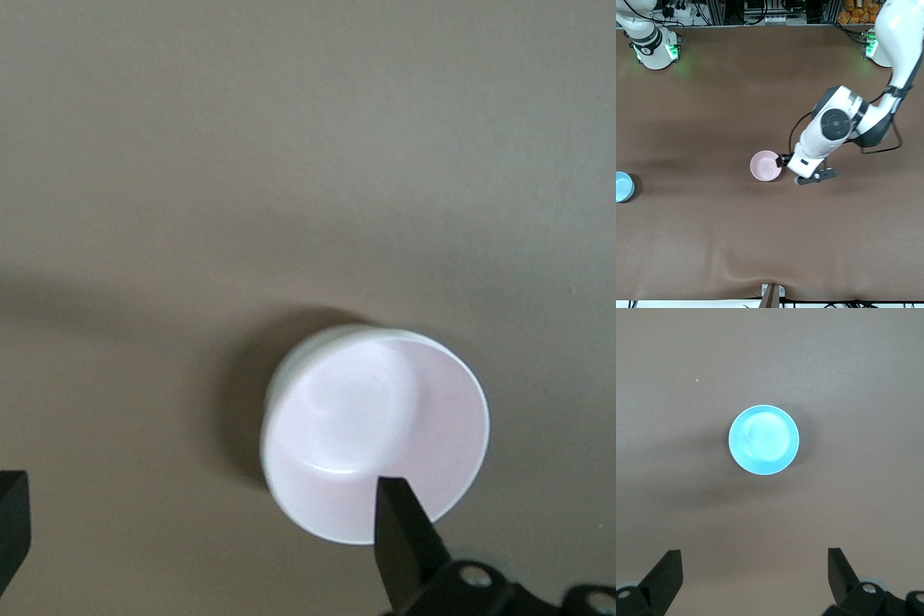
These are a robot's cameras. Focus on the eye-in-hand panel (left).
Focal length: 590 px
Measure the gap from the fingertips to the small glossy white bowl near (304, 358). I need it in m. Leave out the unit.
0.147
